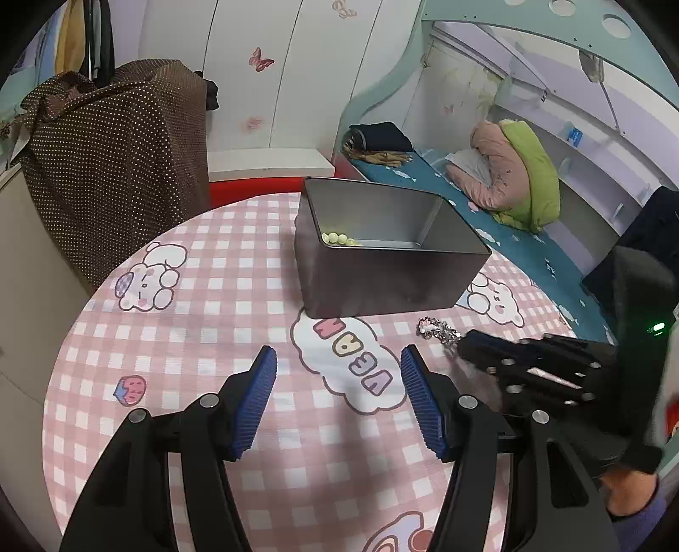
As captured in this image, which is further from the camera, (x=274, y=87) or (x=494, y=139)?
(x=494, y=139)

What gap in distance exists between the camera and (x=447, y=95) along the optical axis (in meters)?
1.32

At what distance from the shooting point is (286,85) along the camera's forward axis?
103.9cm

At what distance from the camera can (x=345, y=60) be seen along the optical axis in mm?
1021

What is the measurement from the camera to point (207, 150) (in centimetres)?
112.7

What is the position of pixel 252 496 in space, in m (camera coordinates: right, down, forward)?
(-0.049, 0.115, 0.103)

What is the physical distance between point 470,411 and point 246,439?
0.242ft

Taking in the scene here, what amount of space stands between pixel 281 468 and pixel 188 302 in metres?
0.14

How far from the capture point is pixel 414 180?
1246mm

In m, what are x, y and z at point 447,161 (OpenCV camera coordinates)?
(0.643, -0.744, 1.385)

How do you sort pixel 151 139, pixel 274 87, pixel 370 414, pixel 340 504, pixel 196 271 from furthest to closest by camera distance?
pixel 274 87
pixel 151 139
pixel 196 271
pixel 370 414
pixel 340 504

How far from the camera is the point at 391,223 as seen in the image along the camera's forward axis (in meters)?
0.27

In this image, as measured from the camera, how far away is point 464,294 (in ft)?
0.84

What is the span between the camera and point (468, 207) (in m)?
1.19

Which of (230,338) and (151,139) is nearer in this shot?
(230,338)

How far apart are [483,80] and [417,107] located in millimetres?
650

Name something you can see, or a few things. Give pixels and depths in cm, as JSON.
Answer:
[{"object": "grey metal tin", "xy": [382, 276], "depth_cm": 17.7}, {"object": "round table", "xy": [178, 322], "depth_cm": 16.5}, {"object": "white wardrobe", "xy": [263, 76], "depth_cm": 96.0}, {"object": "blue-sheeted bed", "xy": [530, 246], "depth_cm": 112.3}]

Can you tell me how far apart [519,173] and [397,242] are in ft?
4.16
